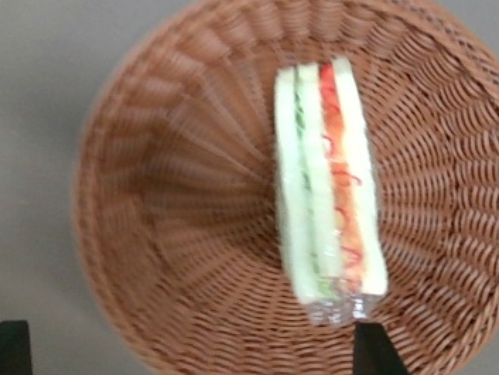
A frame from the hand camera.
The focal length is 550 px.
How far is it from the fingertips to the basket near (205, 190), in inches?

approx. 8.9in

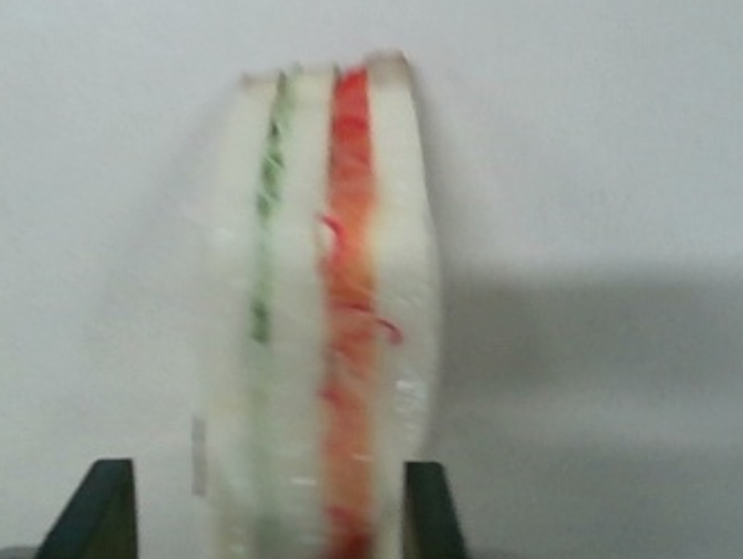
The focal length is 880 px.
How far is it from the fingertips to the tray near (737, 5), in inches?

approx. 7.0in

